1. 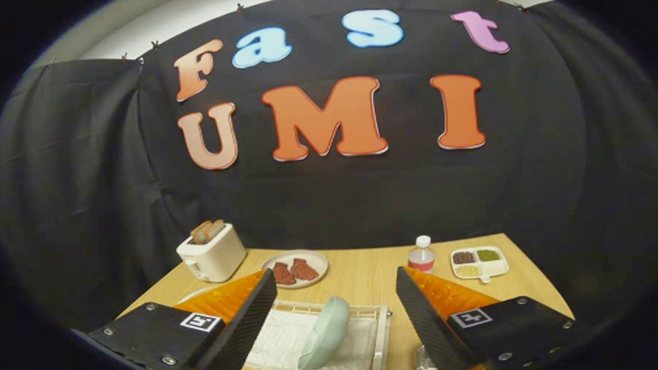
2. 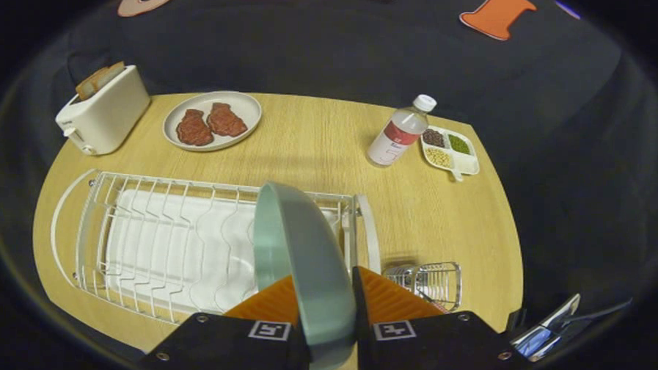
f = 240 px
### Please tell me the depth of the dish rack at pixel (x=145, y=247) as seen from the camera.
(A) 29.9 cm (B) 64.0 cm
(A)

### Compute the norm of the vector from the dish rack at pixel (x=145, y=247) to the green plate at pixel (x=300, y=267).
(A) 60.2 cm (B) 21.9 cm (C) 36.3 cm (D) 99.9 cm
(C)

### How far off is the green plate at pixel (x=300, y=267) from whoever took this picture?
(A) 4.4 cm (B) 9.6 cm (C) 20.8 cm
(B)

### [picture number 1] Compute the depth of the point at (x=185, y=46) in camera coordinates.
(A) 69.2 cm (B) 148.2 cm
(A)

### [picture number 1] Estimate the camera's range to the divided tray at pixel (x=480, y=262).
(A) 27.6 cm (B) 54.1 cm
(B)

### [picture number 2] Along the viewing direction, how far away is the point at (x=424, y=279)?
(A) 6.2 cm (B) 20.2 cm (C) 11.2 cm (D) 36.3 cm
(D)

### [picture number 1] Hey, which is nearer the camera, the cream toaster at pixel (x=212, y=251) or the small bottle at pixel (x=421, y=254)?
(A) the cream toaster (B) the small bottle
(B)

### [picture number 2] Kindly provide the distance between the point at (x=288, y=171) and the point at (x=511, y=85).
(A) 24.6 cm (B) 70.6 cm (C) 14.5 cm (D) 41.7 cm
(B)

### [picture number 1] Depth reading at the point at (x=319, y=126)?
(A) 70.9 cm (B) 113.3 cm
(A)

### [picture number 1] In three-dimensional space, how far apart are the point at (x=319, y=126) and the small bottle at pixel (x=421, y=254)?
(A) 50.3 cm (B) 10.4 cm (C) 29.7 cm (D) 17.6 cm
(A)

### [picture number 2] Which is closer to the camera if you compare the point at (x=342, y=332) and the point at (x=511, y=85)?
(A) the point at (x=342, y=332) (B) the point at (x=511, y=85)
(A)

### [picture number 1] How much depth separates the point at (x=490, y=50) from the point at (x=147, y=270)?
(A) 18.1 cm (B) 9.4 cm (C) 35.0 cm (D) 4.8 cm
(C)

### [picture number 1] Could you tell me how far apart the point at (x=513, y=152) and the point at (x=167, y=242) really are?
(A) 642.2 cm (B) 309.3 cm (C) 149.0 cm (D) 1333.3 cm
(C)

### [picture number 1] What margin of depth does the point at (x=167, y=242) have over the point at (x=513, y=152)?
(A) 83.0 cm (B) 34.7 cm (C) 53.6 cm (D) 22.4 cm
(B)

